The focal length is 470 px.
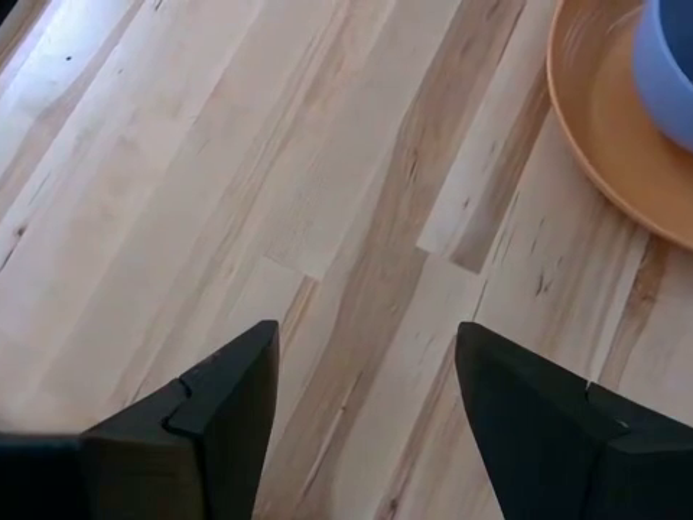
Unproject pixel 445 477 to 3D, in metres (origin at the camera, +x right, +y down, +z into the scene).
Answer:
(0.059, 0.129, 0.277)

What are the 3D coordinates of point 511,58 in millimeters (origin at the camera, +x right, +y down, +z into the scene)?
(120, -146, 341)

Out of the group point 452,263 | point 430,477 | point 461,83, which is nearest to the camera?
point 430,477

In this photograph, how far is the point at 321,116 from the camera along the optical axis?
0.33 meters

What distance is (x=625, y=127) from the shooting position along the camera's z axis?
0.33 meters

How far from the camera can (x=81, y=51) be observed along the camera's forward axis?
13.89 inches

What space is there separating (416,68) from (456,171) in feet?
0.28

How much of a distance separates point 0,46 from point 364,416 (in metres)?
0.39

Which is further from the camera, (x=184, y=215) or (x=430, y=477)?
(x=184, y=215)

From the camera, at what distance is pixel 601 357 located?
0.29 meters

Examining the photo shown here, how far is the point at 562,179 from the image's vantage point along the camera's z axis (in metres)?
0.32

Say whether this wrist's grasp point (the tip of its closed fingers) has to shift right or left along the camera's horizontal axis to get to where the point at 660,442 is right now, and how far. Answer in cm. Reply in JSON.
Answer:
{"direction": "right", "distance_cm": 3.1}

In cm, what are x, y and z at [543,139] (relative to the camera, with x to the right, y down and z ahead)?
(13.6, -8.3, 32.6)

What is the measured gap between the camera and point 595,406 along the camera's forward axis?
0.07 meters

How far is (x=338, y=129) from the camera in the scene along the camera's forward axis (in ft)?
1.09

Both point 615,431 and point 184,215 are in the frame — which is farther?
point 184,215

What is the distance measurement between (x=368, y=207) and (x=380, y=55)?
4.65 inches

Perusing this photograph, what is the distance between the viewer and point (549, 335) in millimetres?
295

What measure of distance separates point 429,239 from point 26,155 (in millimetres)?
296

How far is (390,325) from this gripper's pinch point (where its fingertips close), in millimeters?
191

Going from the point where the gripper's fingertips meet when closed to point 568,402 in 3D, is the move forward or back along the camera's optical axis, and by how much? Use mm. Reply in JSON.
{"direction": "back", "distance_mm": 42}

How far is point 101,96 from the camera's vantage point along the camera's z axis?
34.3cm

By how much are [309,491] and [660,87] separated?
30.9cm

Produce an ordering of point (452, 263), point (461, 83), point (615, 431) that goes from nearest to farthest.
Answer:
point (615, 431)
point (452, 263)
point (461, 83)

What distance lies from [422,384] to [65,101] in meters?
0.33

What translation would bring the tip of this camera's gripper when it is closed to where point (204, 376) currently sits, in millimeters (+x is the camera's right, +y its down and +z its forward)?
(-30, -1, -34)

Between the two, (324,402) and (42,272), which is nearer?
(324,402)
